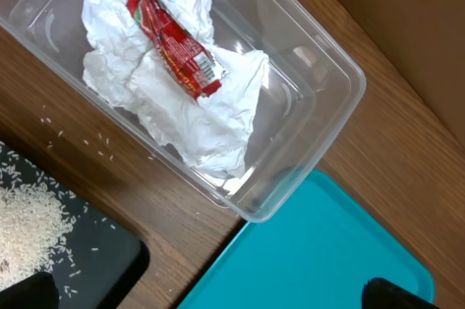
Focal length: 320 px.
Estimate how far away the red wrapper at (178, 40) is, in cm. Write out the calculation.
Physical size ≈ 4.0 cm
Endpoints: (160, 54), (190, 33)
Apparent size = sqrt((190 - 160)^2 + (54 - 33)^2) = 37 px
Distance from the camera = focal length * physical size / apparent size = 320 * 4.0 / 37 = 34.6 cm
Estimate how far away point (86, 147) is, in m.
0.36
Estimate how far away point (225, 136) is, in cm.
37.0
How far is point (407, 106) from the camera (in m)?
0.45
